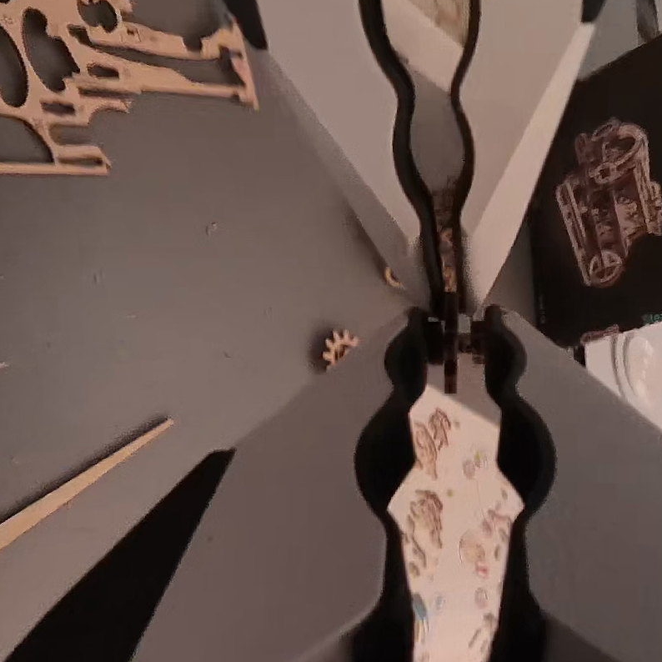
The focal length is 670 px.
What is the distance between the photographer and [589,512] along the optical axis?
7.8 cm

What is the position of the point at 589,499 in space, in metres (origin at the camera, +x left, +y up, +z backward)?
(-0.034, -0.022, -0.080)

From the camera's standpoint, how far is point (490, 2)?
4.66 inches

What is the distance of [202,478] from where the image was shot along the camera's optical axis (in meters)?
0.09

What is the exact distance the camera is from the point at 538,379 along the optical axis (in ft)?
0.34

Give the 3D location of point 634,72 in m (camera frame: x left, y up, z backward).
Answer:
(-0.214, 0.179, -0.447)

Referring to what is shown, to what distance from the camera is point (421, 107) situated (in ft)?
1.48

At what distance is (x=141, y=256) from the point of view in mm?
302

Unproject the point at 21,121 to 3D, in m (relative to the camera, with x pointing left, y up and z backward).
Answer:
(0.109, 0.076, -0.287)

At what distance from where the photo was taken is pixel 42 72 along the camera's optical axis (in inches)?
11.71

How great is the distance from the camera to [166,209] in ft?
1.03

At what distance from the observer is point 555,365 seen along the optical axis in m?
0.11
